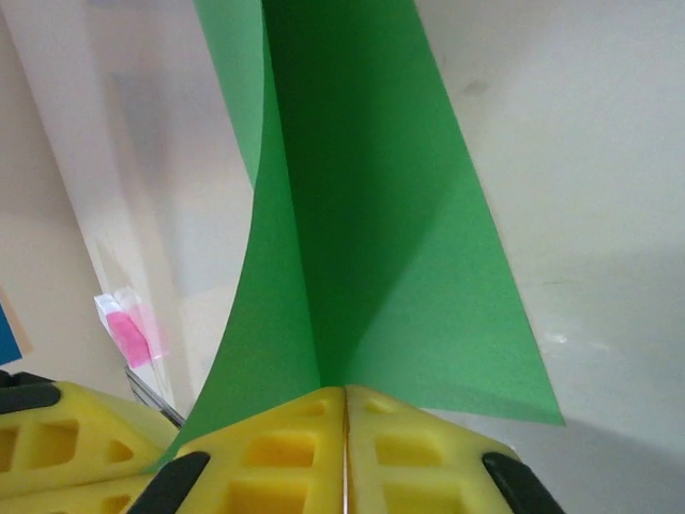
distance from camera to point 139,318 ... 49 cm
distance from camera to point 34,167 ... 64 cm
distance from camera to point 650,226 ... 8 cm
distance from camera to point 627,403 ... 9 cm
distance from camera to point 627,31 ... 7 cm
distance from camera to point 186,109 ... 22 cm
